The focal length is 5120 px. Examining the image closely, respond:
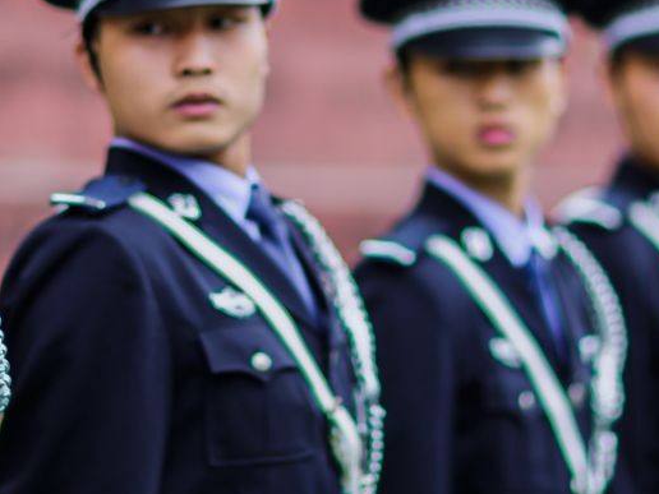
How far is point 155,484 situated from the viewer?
7197 mm

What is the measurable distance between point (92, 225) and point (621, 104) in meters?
3.32

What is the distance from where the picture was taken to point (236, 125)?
7753mm

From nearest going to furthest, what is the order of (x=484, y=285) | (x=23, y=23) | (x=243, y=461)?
(x=243, y=461) → (x=484, y=285) → (x=23, y=23)

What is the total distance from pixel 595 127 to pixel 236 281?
10975mm

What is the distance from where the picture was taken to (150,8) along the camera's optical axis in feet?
25.2

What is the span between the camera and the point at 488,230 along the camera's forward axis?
29.4ft

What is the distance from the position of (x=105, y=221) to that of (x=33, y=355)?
0.82 ft

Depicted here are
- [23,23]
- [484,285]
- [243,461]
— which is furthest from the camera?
[23,23]

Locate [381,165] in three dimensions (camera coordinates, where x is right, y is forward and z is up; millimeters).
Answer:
(168, 16659, 266)

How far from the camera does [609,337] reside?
9.31m

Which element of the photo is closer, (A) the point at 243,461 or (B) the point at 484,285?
(A) the point at 243,461

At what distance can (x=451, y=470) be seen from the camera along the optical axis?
8.61 metres

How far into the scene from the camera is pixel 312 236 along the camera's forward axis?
26.6 feet

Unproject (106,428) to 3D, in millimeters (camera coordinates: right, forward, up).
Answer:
(-313, 7184, -254)

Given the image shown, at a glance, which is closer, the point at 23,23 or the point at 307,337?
the point at 307,337

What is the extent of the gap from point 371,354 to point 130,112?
0.60 meters

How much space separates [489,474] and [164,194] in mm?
1149

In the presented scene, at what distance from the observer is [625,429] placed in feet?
31.5

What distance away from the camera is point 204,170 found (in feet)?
25.4

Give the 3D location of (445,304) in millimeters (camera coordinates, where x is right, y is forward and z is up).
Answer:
(195, 8658, -97)

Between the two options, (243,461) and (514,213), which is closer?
(243,461)

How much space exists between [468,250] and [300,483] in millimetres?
1443
